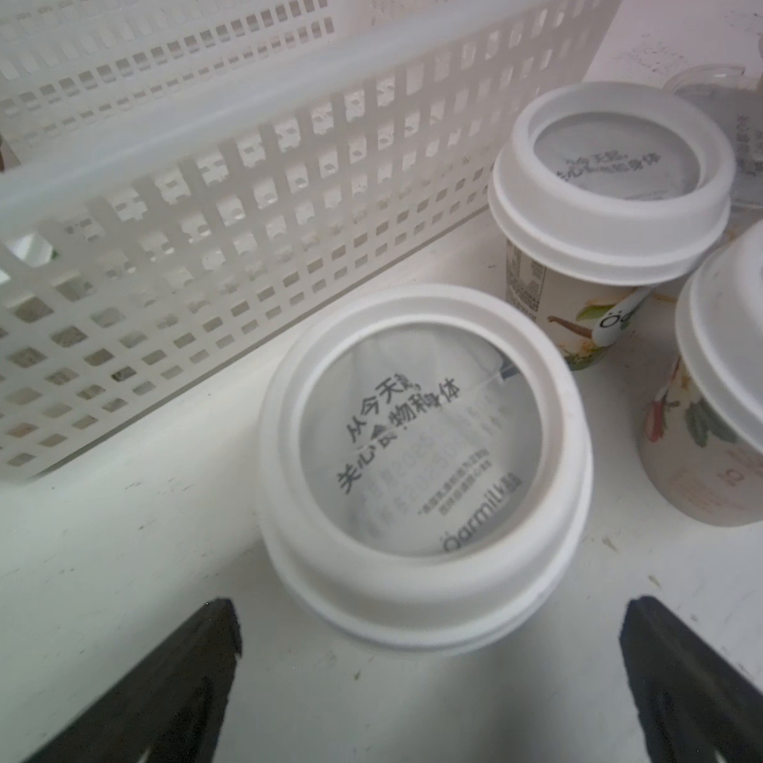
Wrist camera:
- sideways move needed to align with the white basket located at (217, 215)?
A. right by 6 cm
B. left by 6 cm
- B
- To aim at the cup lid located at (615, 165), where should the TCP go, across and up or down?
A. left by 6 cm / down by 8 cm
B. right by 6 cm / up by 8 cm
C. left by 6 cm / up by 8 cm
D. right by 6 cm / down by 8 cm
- B
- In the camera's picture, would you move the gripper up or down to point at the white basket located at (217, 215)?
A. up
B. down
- A
